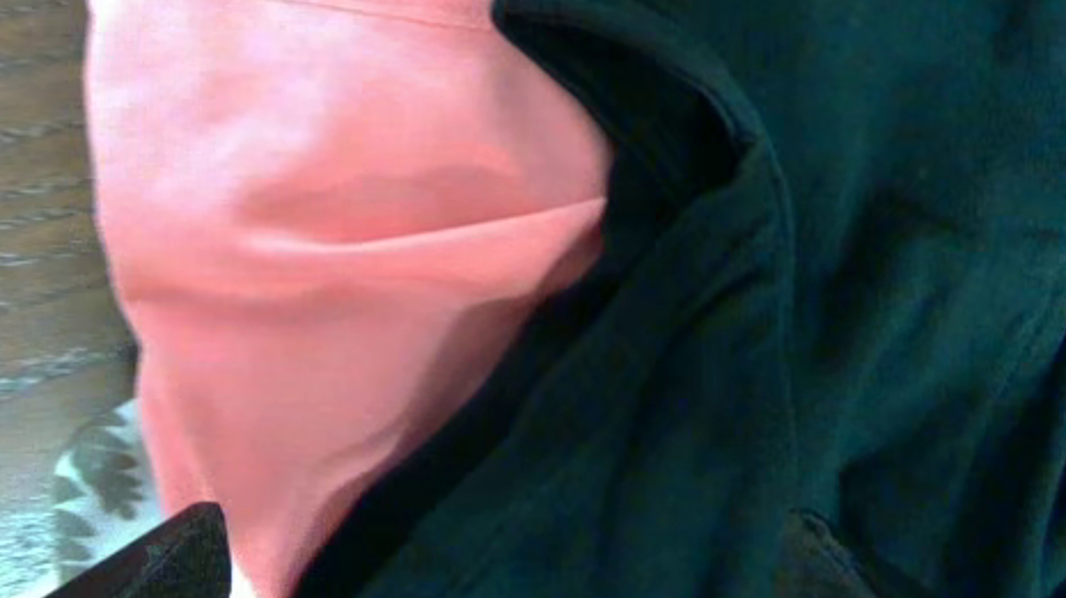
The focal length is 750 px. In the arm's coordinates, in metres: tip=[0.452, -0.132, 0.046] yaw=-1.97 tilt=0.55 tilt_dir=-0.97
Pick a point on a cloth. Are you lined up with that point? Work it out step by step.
Cloth: pixel (354, 163)
Spot straight below the gripper: (469, 533)
Gap right in the image ≈ -0.017 m
Gap up in the image ≈ 0.055 m
Image right, in the arm's axes = (cos(yaw), sin(yaw)) = (cos(-1.97), sin(-1.97)) = (-0.389, -0.921)
Image up, in the arm's axes = (-sin(yaw), cos(yaw)) = (0.921, -0.389)
Move = gap right × image right + gap up × image up = -0.017 × (-0.389, -0.921) + 0.055 × (0.921, -0.389) = (0.057, -0.006) m
Goal = tip + move = (0.452, -0.132) + (0.057, -0.006) = (0.509, -0.138) m
Distance to move = √(0.057² + (-0.006)²) = 0.057 m
Lined up (within 0.02 m)? 0.057 ≥ 0.02, so no
